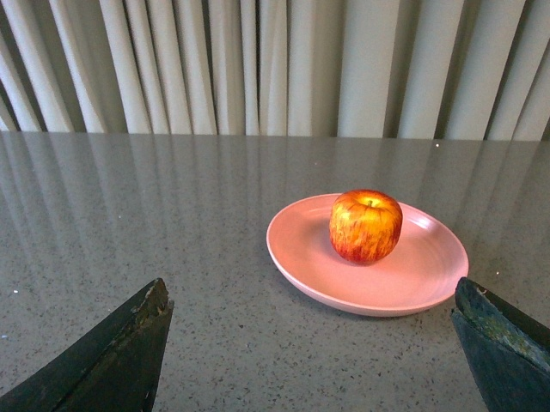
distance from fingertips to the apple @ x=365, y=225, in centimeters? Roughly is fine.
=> 22 cm.
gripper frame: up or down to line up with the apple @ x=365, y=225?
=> It's down in the gripper's frame.
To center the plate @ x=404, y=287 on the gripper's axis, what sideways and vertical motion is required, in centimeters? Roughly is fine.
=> Move 11 cm right and 15 cm down.
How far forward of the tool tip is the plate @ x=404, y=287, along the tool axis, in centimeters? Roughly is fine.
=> About 16 cm, forward only.
